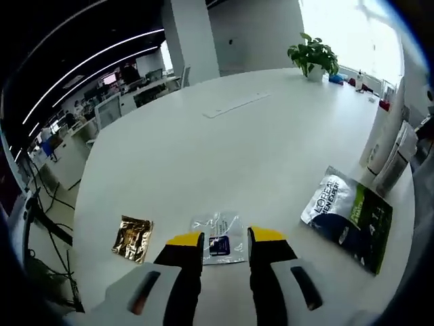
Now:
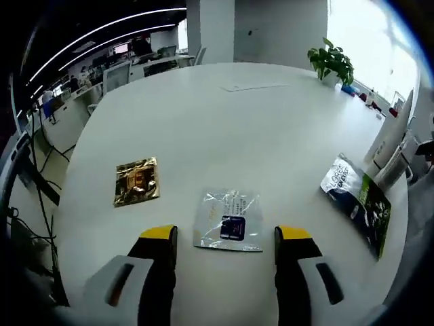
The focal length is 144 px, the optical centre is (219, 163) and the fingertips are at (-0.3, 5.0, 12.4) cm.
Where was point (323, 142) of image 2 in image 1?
[311, 151]
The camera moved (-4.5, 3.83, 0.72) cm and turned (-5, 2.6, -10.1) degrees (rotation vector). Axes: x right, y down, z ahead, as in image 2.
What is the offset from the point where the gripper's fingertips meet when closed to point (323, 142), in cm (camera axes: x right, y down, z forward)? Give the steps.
Match in image 1: (311, 151)
Lens distortion: too large to triangulate
Depth by eye: about 21.5 cm
Right of the camera: about 19.2 cm
Down from the camera: about -3.7 cm
Offset = (right, down, depth) - fingertips = (19.2, -3.7, 21.5) - (-0.3, 5.0, 12.4) = (19.5, -8.7, 9.1) cm
Would closing now pinch that exact spot? no
